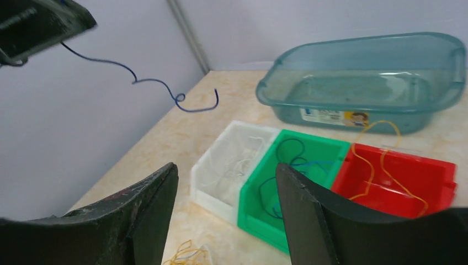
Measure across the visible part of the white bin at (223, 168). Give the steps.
True size: about 18.3 cm
Edge pixels: (208, 210), (247, 123)
Size in pixels = sqrt((247 - 208)^2 + (210 - 123)^2) = 95 px
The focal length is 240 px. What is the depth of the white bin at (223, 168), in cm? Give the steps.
Distance = focal length * true size / size in pixels = 240 * 18.3 / 95 = 46.2 cm
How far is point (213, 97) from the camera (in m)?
0.78
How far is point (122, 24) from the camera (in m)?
0.71
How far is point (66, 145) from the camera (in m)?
0.65
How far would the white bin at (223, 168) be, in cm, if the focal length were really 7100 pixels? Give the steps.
Distance = focal length * true size / size in pixels = 7100 * 18.3 / 95 = 1367.7 cm
